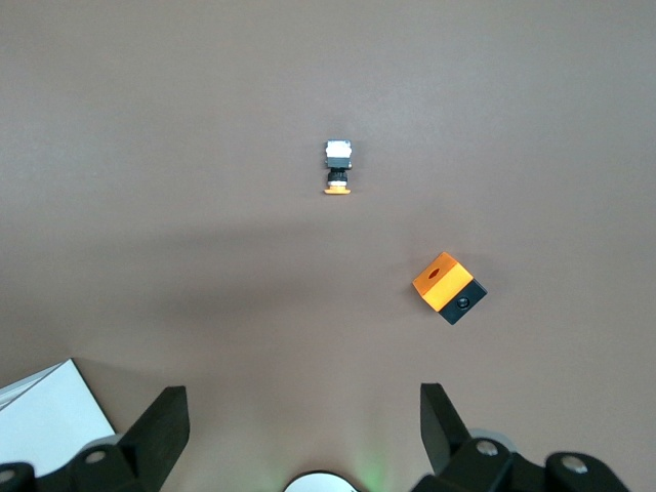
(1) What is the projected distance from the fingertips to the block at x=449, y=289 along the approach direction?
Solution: That'd be 0.395 metres.
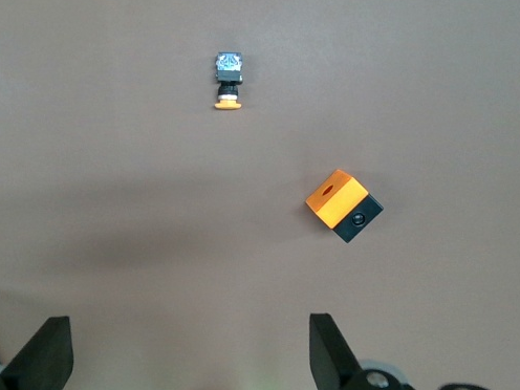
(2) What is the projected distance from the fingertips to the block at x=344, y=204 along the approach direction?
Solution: That'd be 0.389 metres.
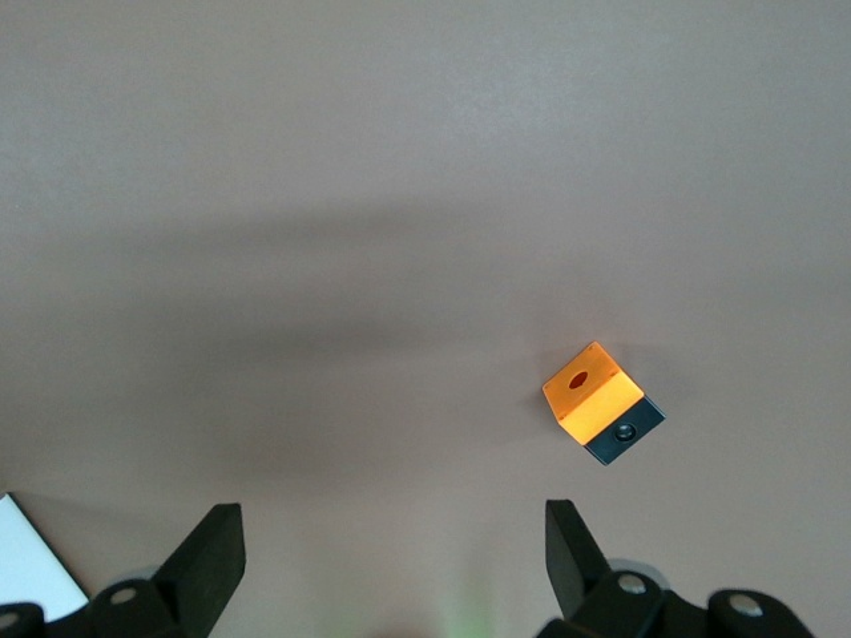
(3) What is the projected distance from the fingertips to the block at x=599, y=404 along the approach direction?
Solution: That'd be 0.274 metres.
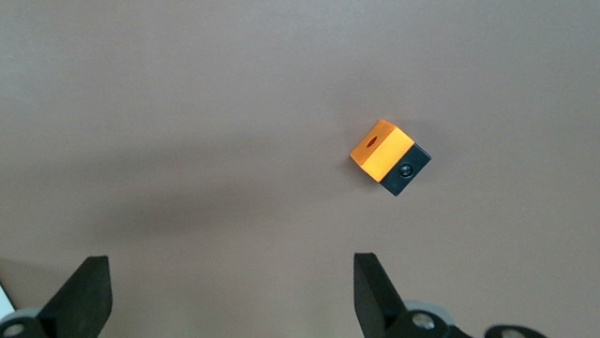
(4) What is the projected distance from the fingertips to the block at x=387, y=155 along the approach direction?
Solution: That'd be 0.373 metres.
